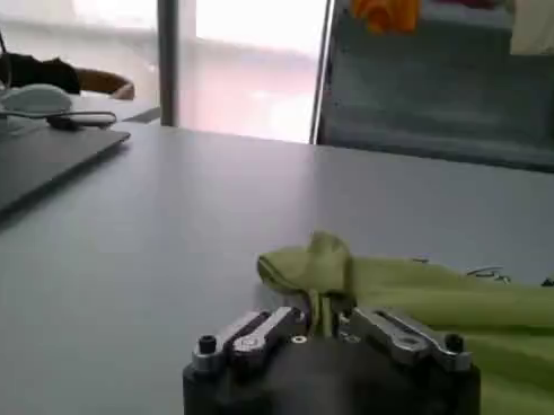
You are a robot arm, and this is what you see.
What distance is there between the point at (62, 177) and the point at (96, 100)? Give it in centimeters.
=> 48.9 centimeters.
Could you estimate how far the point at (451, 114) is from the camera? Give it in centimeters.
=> 144.7 centimeters.
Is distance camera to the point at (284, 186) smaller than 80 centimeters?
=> Yes.
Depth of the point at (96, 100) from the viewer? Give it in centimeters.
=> 78.4 centimeters.
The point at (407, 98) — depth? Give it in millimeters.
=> 1439 millimeters.
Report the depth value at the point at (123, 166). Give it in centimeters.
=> 43.0 centimeters.
